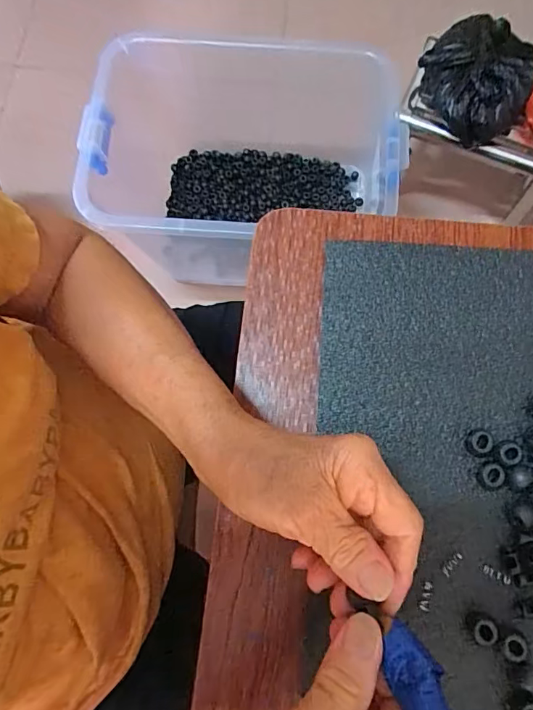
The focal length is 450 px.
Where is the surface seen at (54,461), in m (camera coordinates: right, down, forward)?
(-0.120, 0.063, 0.295)

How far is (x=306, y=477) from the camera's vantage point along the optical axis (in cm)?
20.9

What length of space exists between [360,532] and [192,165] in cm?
90.7

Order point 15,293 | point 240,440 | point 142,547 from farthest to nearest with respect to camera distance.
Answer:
1. point 142,547
2. point 15,293
3. point 240,440

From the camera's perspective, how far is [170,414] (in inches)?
10.06

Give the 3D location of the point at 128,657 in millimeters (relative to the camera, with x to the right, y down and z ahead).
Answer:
(-95, 223, 354)

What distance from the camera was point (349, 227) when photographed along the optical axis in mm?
343

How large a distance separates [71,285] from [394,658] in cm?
27.5

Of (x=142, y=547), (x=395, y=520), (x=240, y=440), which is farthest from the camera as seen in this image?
(x=142, y=547)

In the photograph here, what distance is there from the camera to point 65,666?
1.032 ft

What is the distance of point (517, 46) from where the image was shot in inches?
26.61

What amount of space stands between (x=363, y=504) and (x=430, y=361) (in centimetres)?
13.3

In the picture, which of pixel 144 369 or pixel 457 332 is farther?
pixel 457 332

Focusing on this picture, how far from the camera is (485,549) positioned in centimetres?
26.2

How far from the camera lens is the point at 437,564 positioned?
10.50 inches

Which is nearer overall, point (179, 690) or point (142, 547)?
point (142, 547)

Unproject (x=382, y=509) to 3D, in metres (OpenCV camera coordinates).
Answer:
(0.058, 0.073, 0.206)

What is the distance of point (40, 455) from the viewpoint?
0.928 feet

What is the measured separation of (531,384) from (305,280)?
0.18 metres

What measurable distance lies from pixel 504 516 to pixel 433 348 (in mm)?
119

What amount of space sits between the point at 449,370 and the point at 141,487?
0.809 ft

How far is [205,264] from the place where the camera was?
921 mm
